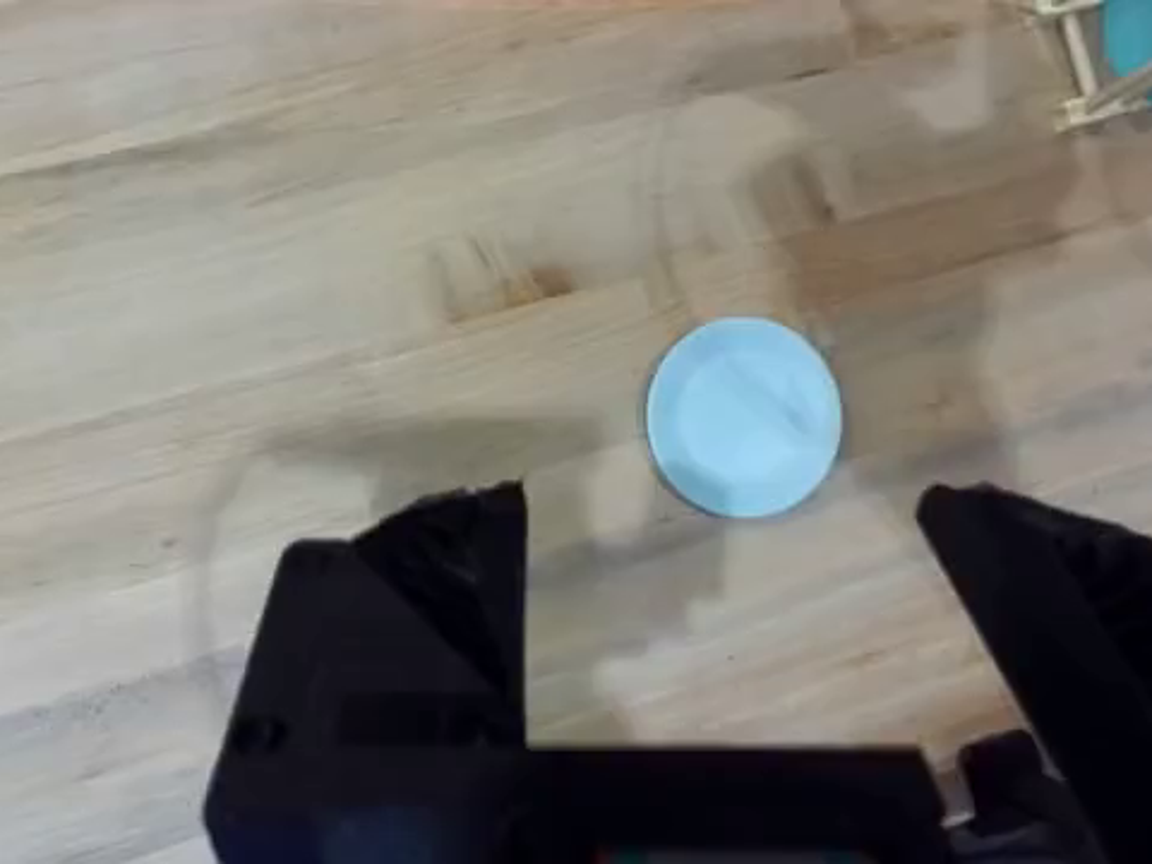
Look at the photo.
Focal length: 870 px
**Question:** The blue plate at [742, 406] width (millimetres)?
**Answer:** 114 mm

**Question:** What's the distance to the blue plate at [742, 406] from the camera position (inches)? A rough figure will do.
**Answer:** 20 in

